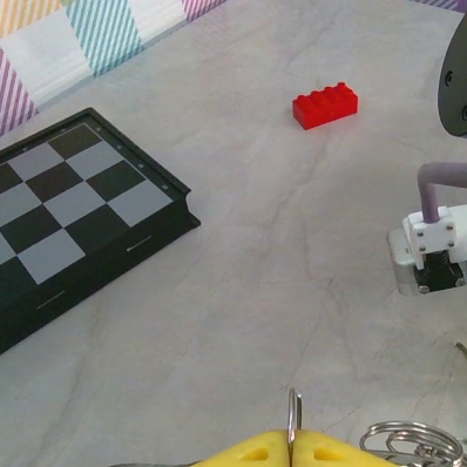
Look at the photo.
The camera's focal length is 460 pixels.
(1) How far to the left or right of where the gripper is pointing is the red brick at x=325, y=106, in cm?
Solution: right by 4.0 cm
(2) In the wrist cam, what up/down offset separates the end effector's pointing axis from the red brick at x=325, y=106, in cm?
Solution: up by 2.8 cm
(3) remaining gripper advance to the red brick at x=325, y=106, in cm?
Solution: 44.6 cm
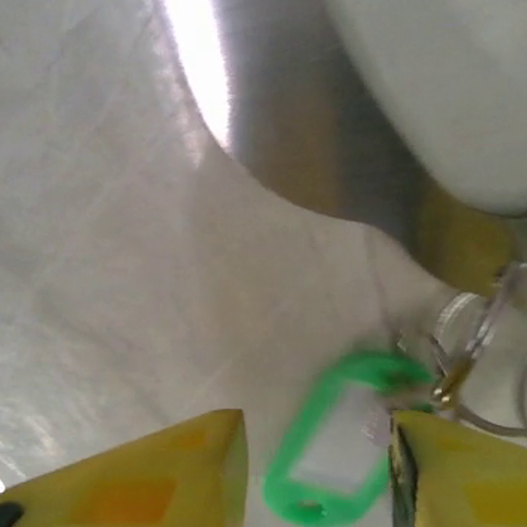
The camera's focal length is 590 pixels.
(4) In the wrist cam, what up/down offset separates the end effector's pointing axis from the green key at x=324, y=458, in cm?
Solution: down by 1.8 cm
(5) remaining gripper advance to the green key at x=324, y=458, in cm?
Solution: 1.3 cm
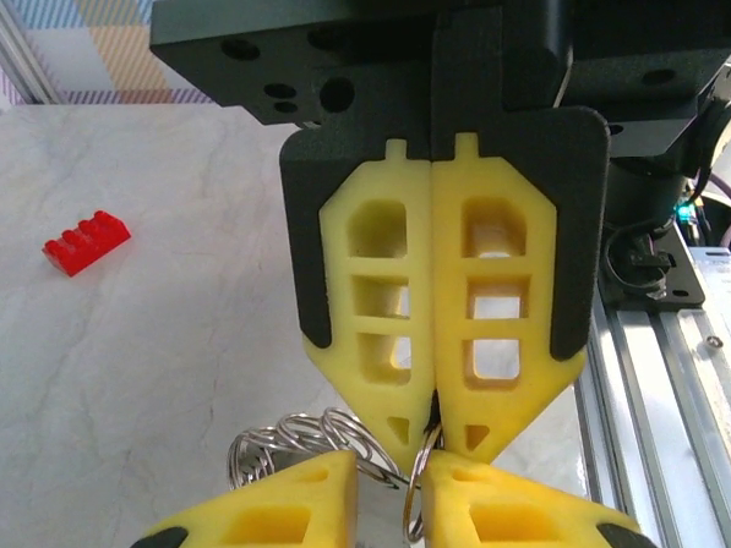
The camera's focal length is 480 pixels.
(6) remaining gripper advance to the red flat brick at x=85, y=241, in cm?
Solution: 33.3 cm
